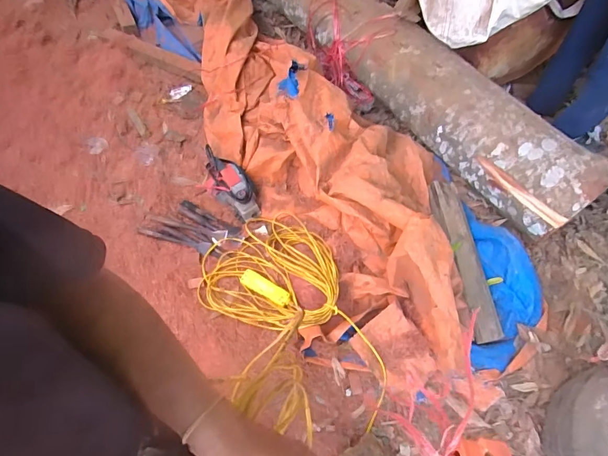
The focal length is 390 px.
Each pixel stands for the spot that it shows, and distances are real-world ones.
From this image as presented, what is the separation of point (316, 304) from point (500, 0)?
145.5 centimetres

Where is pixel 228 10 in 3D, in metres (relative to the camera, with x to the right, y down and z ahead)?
(-0.439, -1.274, 2.278)

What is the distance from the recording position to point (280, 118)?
1.72 metres

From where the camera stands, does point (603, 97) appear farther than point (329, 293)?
Yes

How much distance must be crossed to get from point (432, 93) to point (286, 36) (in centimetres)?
117.5

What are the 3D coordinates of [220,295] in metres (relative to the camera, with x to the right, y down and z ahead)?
(-0.295, 0.239, 1.376)

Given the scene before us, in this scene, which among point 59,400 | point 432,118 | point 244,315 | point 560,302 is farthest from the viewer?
point 432,118

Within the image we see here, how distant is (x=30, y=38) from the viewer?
2235mm

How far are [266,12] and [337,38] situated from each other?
0.69 m

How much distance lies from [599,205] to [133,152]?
2196 mm

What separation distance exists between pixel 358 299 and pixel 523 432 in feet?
2.18

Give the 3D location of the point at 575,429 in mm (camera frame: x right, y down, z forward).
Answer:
(788, 584, 1132)

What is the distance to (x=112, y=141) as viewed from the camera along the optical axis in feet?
6.33

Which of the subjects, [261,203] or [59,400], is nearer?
[59,400]

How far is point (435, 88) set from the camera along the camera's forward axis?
167.9cm

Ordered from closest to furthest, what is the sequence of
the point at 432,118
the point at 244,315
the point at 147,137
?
the point at 244,315 < the point at 432,118 < the point at 147,137

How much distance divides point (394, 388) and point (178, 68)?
190.0 cm

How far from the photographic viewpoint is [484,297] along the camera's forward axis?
1413mm

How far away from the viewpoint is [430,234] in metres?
1.24

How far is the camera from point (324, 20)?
79.95 inches

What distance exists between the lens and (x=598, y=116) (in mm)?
1750

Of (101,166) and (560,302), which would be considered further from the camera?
(101,166)

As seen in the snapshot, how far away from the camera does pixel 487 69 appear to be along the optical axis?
188.1 centimetres
